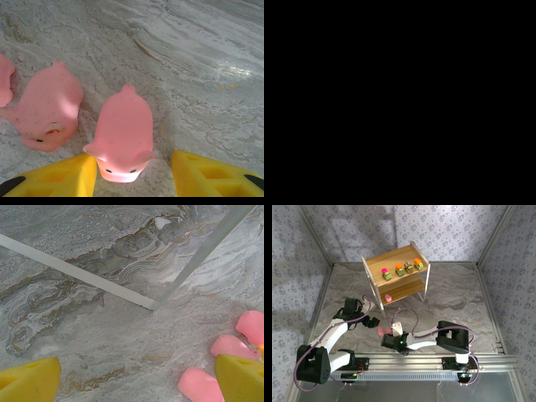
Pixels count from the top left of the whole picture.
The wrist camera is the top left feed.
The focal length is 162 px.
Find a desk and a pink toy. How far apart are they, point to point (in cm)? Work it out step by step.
Desk: at (198, 62), depth ≈ 11.1 cm
Pink toy: at (123, 135), depth ≈ 7.5 cm
Gap across the image ≈ 6.6 cm
Depth gap = 11.1 − 7.5 = 3.6 cm
Straight-line distance = √(gap across the image² + depth gap²) = √(6.6² + 3.6²) = 7.5 cm
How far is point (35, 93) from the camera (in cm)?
8.1
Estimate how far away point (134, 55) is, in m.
0.11
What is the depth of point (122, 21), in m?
0.12
